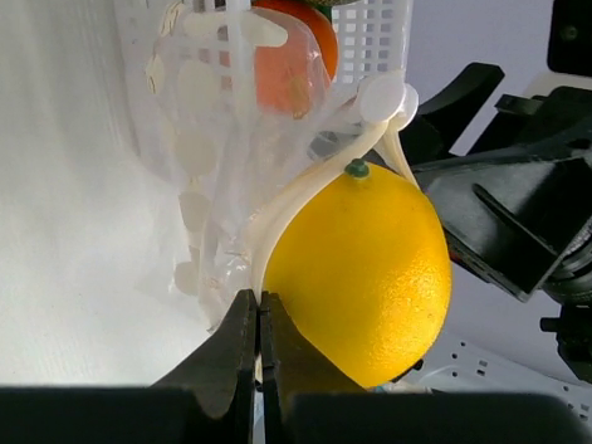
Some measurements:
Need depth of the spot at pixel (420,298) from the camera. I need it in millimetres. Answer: 145 mm
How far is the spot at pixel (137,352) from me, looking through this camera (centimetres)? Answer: 33.3 cm
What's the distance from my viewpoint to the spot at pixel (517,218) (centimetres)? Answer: 19.5 cm
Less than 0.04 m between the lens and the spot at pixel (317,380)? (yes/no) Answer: no
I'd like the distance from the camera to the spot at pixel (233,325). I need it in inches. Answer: 4.3 in
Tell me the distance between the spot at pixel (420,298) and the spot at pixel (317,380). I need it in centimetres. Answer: 7.3 cm
